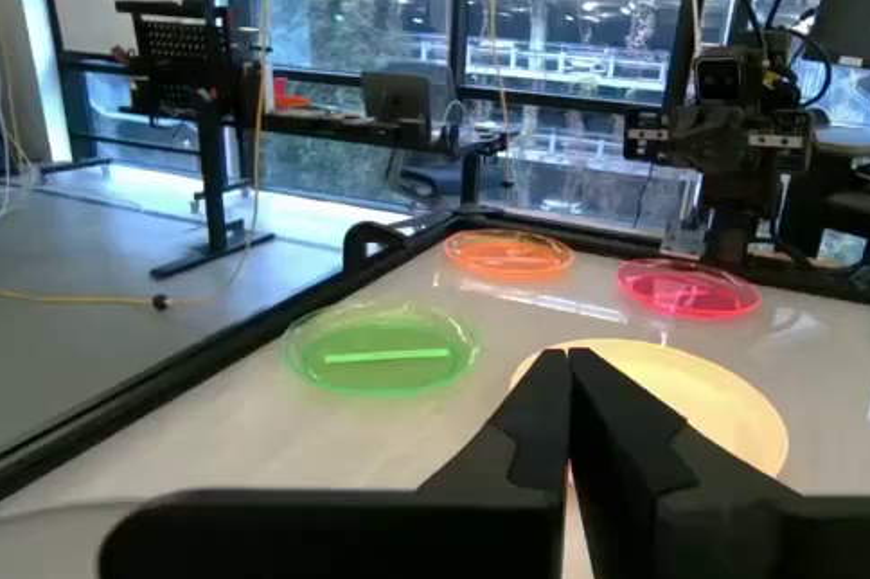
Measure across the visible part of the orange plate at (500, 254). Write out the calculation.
Physical size ~ 15.6 cm
Opposite edges: (448, 255), (572, 255)
Apparent size = 572 - 448 = 124 px
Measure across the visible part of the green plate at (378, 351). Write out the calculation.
Physical size ~ 15.6 cm
Opposite edges: (284, 350), (477, 350)
Apparent size = 477 - 284 = 193 px
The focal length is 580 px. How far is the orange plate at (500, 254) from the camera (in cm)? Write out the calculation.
Distance = focal length * physical size / apparent size = 580 * 15.6 / 124 = 73.0 cm
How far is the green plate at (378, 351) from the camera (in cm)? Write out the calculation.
Distance = focal length * physical size / apparent size = 580 * 15.6 / 193 = 46.9 cm
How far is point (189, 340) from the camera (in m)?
2.227
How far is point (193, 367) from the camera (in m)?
0.424
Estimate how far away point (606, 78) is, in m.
3.097
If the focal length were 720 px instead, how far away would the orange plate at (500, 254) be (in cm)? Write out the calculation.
Distance = focal length * physical size / apparent size = 720 * 15.6 / 124 = 90.6 cm
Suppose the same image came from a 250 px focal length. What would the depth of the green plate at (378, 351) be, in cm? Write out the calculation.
Distance = focal length * physical size / apparent size = 250 * 15.6 / 193 = 20.2 cm
